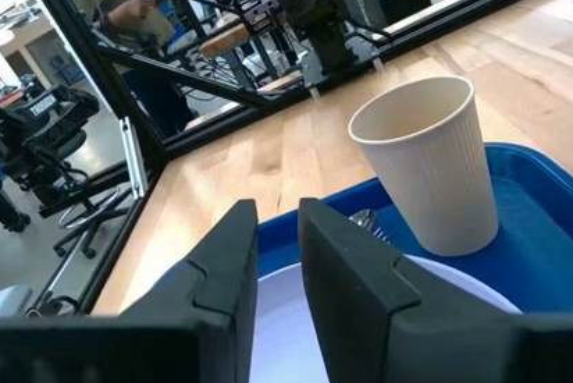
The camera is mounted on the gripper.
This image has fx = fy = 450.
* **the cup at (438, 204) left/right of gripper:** right
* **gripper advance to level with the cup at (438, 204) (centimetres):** 16
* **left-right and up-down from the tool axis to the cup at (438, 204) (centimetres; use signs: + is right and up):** [12, -8]
